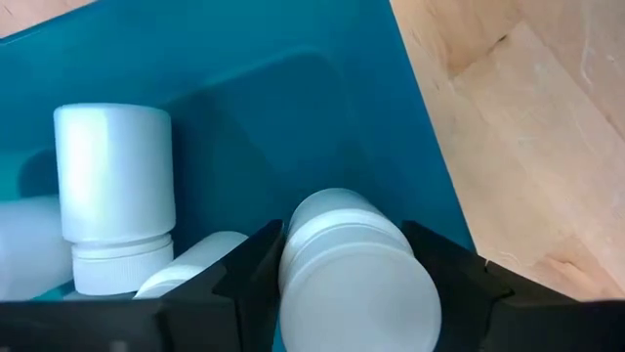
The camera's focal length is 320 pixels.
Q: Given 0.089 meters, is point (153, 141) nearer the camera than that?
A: no
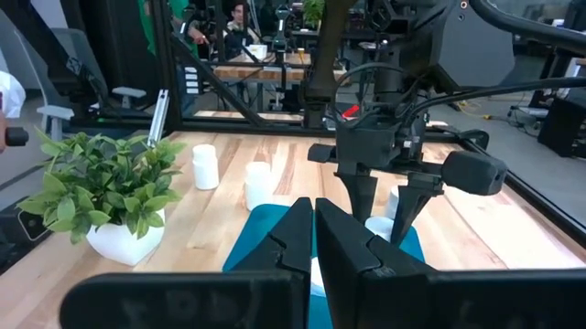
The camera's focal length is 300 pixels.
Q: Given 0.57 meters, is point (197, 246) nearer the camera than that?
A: yes
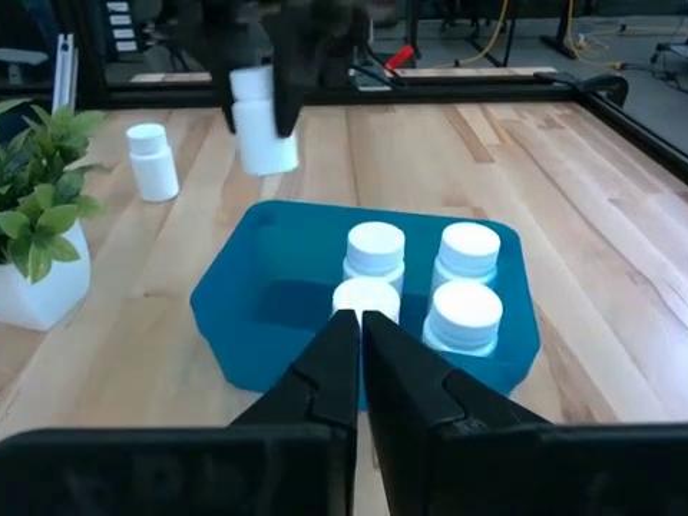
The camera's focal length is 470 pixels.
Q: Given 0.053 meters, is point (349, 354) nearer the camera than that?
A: no
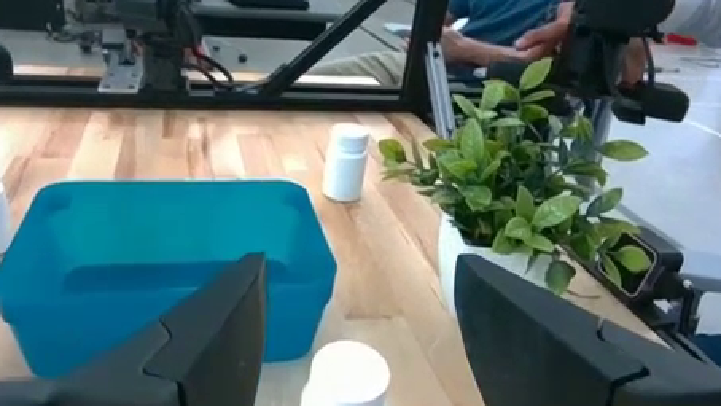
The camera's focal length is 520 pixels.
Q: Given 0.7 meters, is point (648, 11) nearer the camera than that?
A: yes
